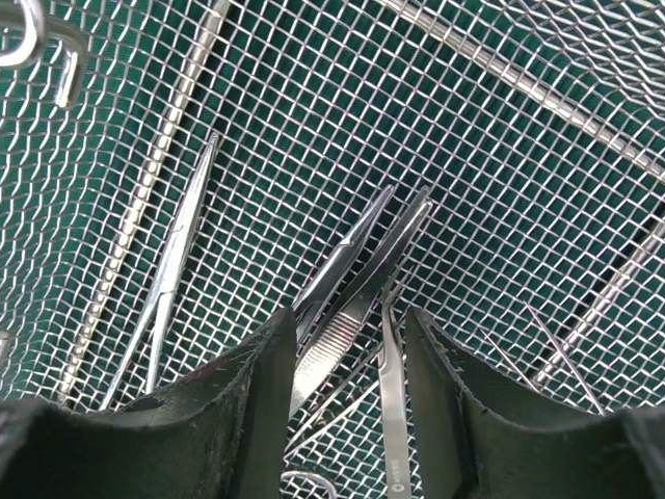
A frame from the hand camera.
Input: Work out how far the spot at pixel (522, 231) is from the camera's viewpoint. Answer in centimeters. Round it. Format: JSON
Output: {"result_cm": 15}
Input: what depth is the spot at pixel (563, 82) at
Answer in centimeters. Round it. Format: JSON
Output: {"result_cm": 13}
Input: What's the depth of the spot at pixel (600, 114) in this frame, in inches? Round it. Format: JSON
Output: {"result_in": 5}
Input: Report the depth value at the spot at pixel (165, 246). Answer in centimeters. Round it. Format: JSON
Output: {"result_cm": 16}
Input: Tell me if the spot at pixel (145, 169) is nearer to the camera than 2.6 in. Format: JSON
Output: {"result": false}
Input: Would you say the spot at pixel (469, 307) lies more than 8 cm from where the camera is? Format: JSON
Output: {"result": true}
